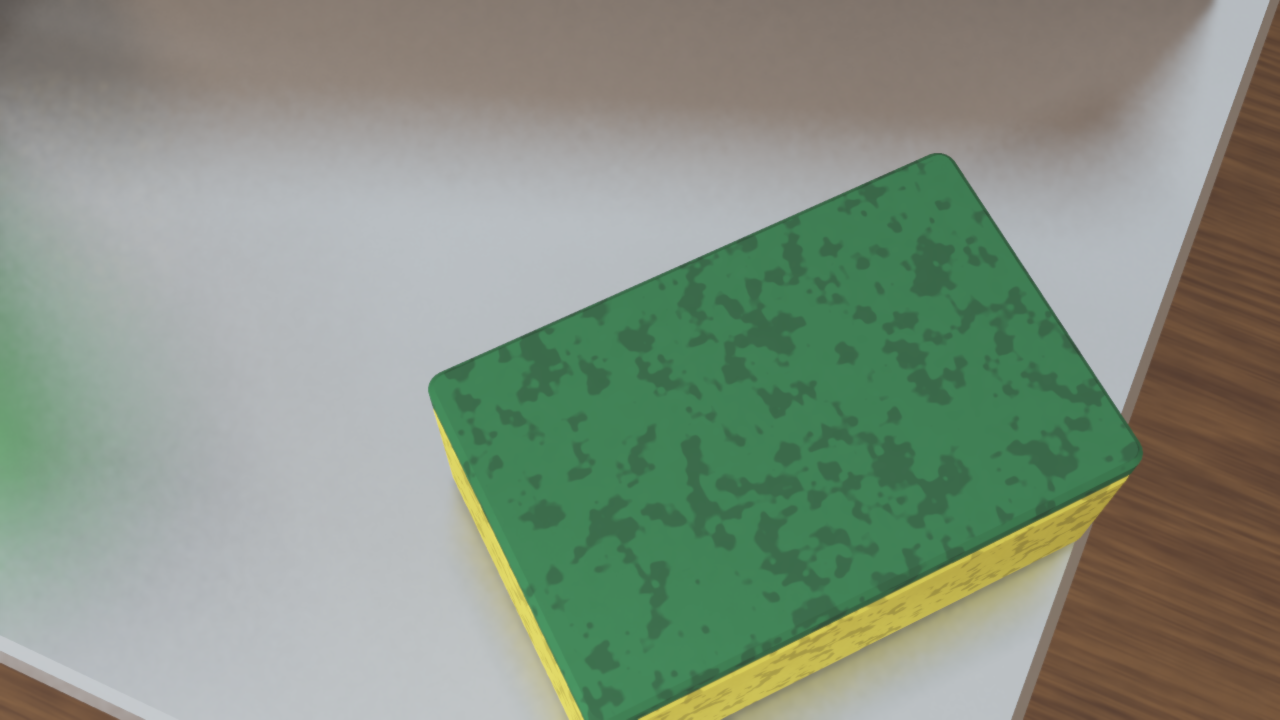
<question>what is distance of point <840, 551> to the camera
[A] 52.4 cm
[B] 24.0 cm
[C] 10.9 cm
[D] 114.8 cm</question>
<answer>B</answer>
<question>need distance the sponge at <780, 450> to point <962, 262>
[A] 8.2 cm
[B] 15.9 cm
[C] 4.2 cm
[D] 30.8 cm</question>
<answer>C</answer>
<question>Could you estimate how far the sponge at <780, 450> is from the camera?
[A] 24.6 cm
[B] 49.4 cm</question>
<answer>A</answer>
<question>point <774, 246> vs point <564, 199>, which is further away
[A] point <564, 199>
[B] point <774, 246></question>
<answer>A</answer>
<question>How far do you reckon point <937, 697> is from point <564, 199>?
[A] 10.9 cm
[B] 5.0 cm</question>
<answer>A</answer>
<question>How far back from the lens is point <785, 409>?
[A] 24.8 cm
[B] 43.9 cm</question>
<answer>A</answer>
